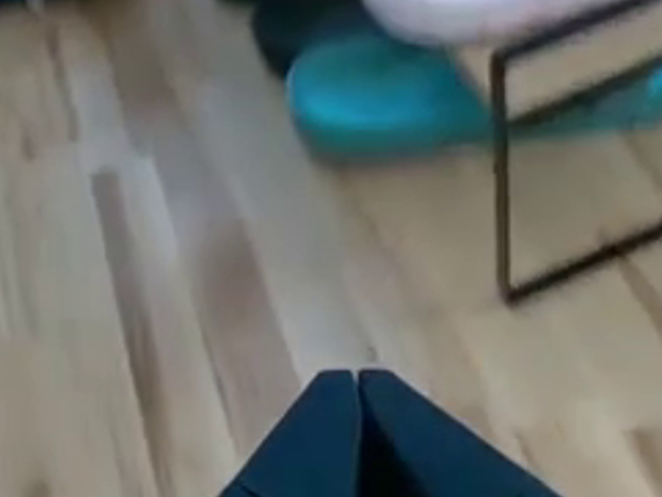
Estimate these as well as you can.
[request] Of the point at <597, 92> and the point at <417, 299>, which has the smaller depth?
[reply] point at <597, 92>
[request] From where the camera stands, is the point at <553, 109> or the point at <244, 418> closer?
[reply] point at <553, 109>
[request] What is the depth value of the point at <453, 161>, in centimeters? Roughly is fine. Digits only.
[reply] 54
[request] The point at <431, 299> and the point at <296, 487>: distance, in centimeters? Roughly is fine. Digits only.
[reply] 42
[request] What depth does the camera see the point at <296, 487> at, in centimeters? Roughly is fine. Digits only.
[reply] 7
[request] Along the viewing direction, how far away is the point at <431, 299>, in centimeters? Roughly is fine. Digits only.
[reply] 49
